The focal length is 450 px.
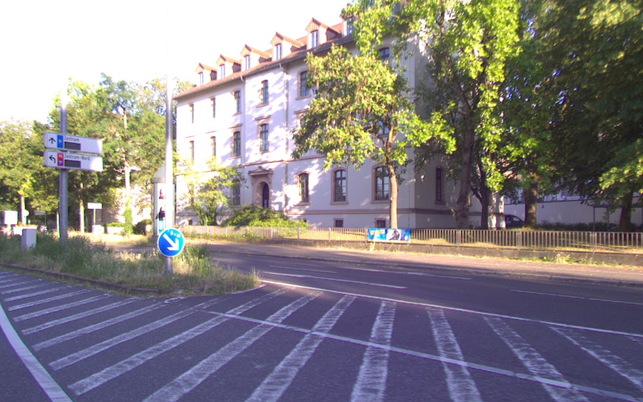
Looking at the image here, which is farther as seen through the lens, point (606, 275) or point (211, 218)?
point (211, 218)

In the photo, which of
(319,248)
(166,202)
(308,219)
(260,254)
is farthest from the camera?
(308,219)

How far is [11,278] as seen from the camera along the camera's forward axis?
11.0 metres

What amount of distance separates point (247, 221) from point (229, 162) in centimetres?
1076

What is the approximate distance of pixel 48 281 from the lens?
1040 cm

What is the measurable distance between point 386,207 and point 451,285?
18.1m

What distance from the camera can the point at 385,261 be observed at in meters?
18.2

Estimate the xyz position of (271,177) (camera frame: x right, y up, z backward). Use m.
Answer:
(-3.98, 1.81, -35.46)

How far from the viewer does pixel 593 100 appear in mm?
20697

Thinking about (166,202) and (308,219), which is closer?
(166,202)

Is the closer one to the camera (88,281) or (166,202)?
(88,281)

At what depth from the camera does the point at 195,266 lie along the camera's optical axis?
32.6 feet

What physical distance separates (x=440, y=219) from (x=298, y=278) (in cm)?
2069

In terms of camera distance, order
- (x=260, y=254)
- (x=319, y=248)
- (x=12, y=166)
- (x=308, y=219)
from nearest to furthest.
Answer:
(x=260, y=254) < (x=319, y=248) < (x=308, y=219) < (x=12, y=166)

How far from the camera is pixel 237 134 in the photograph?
3941cm

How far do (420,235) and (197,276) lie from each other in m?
17.5

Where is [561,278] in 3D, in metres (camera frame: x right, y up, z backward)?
(6.85, -2.16, -13.11)

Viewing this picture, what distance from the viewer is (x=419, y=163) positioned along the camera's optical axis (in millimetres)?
28637

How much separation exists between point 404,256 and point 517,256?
4.46 meters

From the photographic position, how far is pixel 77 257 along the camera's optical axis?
1059 centimetres

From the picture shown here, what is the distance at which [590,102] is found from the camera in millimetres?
20927

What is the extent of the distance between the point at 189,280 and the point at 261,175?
27.2 metres

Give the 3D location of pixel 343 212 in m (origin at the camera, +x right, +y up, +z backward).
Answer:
(1.48, -0.80, -31.44)
